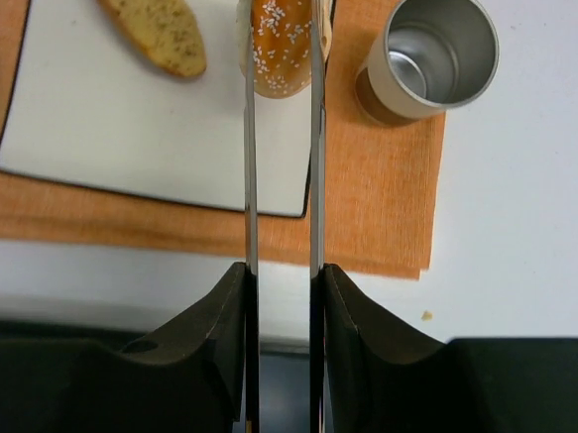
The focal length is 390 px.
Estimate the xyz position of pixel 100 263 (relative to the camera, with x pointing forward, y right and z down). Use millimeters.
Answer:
(293, -142, 35)

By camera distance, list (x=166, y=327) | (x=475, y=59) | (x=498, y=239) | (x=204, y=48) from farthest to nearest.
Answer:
(x=498, y=239) > (x=204, y=48) > (x=475, y=59) > (x=166, y=327)

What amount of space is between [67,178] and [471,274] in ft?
1.08

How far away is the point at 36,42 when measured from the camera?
0.27m

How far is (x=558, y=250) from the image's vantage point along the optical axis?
35.1cm

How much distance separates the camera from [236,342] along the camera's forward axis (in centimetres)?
9.7

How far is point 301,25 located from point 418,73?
19.5 centimetres

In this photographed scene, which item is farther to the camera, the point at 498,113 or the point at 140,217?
the point at 498,113

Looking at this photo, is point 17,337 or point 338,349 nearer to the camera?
point 338,349

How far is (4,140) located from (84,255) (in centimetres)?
9.4

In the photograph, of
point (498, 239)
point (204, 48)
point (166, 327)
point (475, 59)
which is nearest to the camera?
point (166, 327)

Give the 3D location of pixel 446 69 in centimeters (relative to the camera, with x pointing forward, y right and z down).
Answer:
(29.2, 11.9, -11.1)

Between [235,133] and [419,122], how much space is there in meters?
0.15

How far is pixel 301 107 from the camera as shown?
0.977 ft

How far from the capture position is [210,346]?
0.07 metres

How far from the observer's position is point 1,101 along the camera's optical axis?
0.28 m

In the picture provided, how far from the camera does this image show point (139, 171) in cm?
27.8

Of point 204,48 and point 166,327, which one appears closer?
point 166,327

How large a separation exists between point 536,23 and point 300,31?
0.31 m

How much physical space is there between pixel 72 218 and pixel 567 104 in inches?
16.94

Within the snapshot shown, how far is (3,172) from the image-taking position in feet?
0.85

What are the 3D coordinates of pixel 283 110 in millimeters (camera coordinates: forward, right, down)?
(296, -4, -81)

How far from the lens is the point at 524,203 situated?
34.6 centimetres
